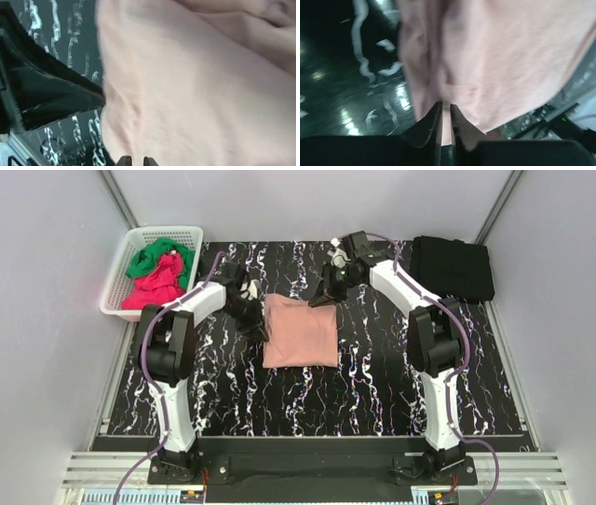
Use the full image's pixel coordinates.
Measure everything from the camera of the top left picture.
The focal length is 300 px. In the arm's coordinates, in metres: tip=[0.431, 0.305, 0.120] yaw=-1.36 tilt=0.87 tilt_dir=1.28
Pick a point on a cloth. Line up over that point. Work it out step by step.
Cloth: at (213, 89)
Where the gripper would land: (213, 117)
Gap right in the image ≈ -0.002 m
Gap up in the image ≈ 0.019 m
Image right, in the arm's axes = (cos(yaw), sin(yaw)) = (cos(-1.36), sin(-1.36)) = (0.209, -0.978)
Image up, in the arm's axes = (-sin(yaw), cos(yaw)) = (0.978, 0.209)
Move = gap right * image right + gap up * image up = -0.002 * (0.209, -0.978) + 0.019 * (0.978, 0.209) = (0.018, 0.006) m
New position = tip + move = (0.431, 0.305) + (0.018, 0.006) = (0.449, 0.311) m
Length of the move = sqrt(0.018^2 + 0.006^2) = 0.019 m
Lined up before moving (within 0.02 m)? 0.019 < 0.02, so yes
